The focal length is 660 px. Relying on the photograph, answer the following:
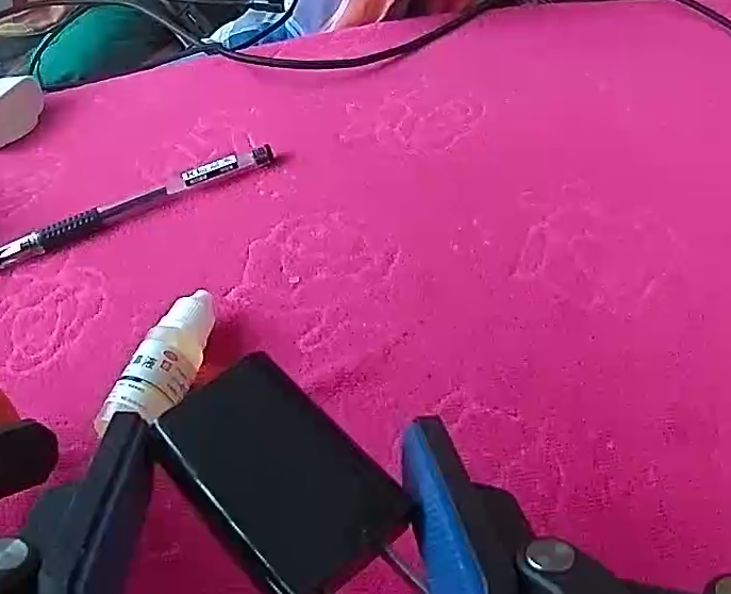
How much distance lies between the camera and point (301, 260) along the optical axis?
24.5 cm

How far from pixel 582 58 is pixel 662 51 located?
0.047 m

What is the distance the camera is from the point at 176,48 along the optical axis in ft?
1.655

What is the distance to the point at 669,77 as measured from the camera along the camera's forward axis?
0.292 metres

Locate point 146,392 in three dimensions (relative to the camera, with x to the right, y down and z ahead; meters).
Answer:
(-0.063, 0.028, 0.182)

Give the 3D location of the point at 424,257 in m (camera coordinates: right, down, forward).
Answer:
(0.021, -0.014, 0.237)

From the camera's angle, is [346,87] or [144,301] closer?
[144,301]

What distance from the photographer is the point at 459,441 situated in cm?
18.5

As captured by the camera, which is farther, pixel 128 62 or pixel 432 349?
pixel 128 62

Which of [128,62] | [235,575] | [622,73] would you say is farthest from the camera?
[128,62]

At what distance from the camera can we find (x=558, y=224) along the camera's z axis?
23.7cm

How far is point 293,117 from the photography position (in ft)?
1.026

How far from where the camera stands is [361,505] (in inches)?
4.08

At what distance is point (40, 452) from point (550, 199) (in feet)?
0.652

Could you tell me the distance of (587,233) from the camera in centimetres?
23.2

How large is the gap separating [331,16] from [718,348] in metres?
0.306

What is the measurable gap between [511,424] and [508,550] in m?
0.105

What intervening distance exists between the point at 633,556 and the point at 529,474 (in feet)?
0.126

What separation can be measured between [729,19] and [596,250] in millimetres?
222

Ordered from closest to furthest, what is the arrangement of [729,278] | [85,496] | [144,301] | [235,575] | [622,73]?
[85,496]
[235,575]
[729,278]
[144,301]
[622,73]

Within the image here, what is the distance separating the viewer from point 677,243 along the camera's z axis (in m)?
0.221

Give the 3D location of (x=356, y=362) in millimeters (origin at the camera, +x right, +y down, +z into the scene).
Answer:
(-3, 21, 209)

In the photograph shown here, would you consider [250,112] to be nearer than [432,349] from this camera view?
No
